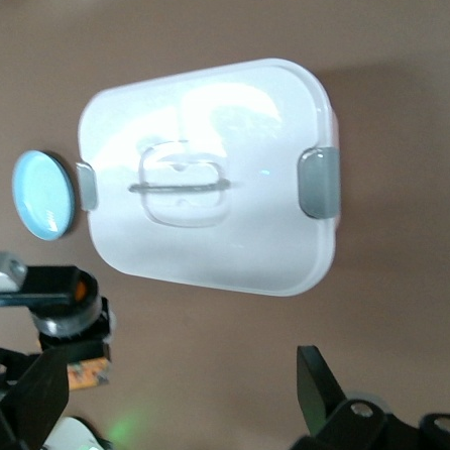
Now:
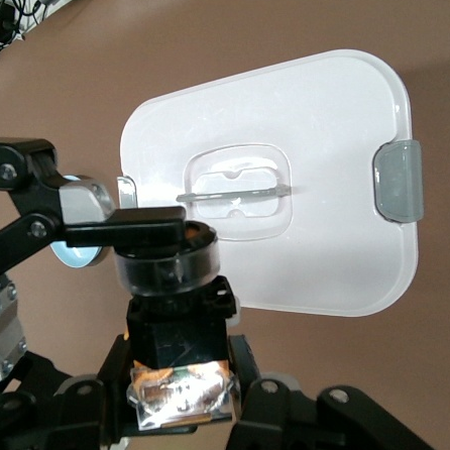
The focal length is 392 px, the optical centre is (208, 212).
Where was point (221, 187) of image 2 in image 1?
[170, 178]
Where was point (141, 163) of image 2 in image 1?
[100, 151]
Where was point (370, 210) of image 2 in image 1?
[295, 206]
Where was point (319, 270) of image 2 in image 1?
[252, 256]
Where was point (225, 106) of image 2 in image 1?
[173, 103]
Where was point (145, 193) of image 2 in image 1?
[104, 179]
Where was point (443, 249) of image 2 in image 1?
[370, 233]
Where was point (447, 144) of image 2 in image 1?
[377, 140]
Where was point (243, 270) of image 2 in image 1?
[190, 253]
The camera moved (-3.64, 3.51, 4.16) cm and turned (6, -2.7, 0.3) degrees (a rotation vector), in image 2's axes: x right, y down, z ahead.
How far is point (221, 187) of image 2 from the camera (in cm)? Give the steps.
Same point in image 1: (170, 178)
Lens distortion: small
Without the rotation = (170, 178) rotated by (-6, 2.7, -0.3) degrees = (189, 219)
Disparity in x = 189 - 221 = -32 px
Pixels from centre = 189 - 208 = -19 px
Depth = (focal length * move right - pixels from centre * move ahead) / disparity = (392 * (-3.64) - (-19) * 4.16) / (-32) = (-1426.88 - (-79.04)) / (-32) = -1347.84 / (-32) = 42.1 cm
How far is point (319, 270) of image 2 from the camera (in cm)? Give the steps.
Same point in image 1: (252, 256)
Lens distortion: small
Without the rotation = (252, 256) rotated by (-6, 2.7, -0.3) degrees = (272, 298)
Disparity in x = 272 - 319 = -47 px
Pixels from centre = 272 - 208 = 64 px
Depth = (focal length * move right - pixels from centre * move ahead) / disparity = (392 * (-3.64) - 64 * 4.16) / (-47) = (-1426.88 - 266.24) / (-47) = -1693.12 / (-47) = 36.0 cm
